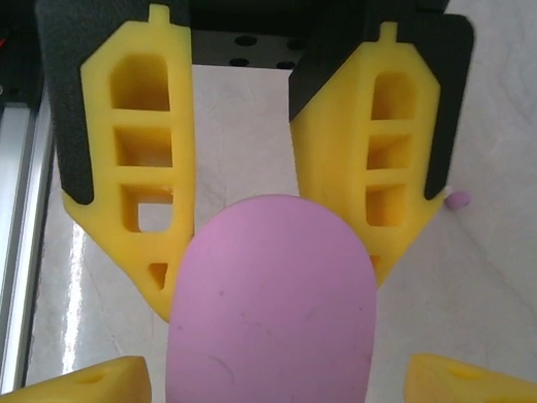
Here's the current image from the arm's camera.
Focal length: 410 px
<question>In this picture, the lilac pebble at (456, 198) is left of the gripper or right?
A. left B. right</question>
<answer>B.</answer>
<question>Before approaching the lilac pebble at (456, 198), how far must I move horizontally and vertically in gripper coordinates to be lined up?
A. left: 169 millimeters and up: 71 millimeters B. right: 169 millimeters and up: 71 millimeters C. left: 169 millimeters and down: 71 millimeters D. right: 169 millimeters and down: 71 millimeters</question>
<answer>D.</answer>
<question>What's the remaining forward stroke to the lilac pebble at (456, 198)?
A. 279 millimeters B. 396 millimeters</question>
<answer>A.</answer>
